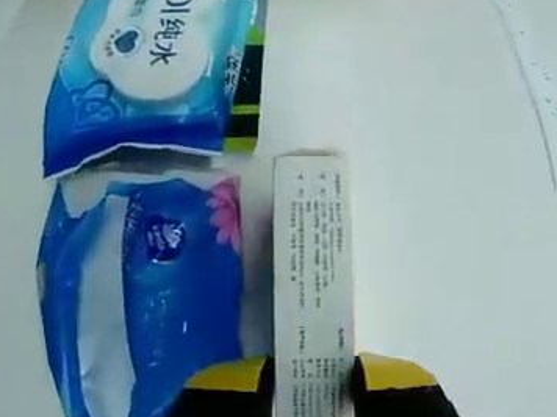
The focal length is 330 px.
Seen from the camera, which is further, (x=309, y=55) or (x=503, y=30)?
(x=503, y=30)

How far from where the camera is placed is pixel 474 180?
7.59 inches

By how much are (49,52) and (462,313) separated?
344mm

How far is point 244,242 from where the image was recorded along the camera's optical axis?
172 mm

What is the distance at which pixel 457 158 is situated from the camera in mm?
194

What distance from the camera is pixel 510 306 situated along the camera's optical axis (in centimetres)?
17.7

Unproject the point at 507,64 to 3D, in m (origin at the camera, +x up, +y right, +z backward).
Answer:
(0.132, 0.201, -0.222)

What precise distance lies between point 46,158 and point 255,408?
15.2cm

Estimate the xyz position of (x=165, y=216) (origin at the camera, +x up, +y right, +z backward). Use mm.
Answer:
(-3, -43, -118)

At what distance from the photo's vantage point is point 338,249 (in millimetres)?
113

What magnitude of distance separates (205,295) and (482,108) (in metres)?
0.228

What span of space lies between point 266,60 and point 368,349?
18.5cm

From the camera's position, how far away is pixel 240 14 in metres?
0.163

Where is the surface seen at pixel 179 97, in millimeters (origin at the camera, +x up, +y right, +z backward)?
(54, -49, -150)

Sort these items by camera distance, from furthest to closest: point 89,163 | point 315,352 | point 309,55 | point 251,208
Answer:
1. point 309,55
2. point 251,208
3. point 89,163
4. point 315,352

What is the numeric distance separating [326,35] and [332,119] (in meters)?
0.068

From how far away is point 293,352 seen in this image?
0.103m

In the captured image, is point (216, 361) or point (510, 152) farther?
point (510, 152)

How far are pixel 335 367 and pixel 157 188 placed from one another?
9.3cm

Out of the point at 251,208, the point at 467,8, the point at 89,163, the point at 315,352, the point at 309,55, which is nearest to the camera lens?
the point at 315,352

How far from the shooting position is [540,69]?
9.00 inches

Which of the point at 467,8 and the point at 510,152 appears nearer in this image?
the point at 510,152

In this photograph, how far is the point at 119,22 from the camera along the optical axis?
0.155m
